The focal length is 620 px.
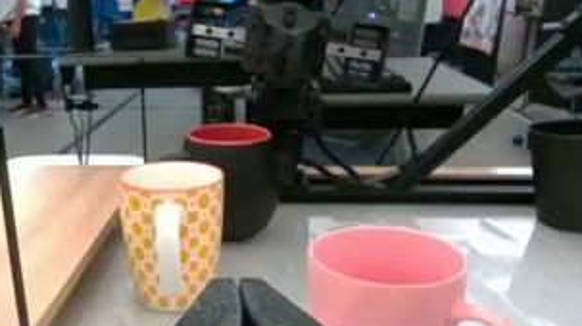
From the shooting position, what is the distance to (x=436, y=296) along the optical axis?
1.100 ft

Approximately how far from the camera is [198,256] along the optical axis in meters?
0.493

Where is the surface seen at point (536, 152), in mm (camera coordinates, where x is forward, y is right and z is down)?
(699, 249, -9)

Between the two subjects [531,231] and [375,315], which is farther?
[531,231]

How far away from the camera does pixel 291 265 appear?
1.912 feet

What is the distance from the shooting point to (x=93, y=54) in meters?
1.123

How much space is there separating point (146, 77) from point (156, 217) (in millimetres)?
662

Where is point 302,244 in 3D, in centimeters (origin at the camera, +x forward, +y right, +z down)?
(63.7, 0.9, 8.3)

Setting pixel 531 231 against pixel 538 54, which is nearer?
pixel 531 231

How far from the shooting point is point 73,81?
1.111 metres

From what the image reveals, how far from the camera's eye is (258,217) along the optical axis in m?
0.646

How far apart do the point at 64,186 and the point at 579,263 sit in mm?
507

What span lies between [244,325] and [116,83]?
1049 millimetres

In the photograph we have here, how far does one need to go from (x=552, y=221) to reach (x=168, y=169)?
41.9 cm

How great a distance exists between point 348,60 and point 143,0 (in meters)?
0.688

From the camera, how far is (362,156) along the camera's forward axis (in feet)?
3.142

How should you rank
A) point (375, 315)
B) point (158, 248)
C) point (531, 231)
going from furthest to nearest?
point (531, 231)
point (158, 248)
point (375, 315)

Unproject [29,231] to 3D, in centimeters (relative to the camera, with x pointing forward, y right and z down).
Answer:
(52.1, -23.2, 6.0)

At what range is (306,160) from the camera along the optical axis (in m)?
0.820

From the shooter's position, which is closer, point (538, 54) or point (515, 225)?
point (515, 225)

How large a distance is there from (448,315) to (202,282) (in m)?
0.227

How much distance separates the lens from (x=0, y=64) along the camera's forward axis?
4.213 m

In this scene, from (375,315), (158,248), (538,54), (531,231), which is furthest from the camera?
(538,54)
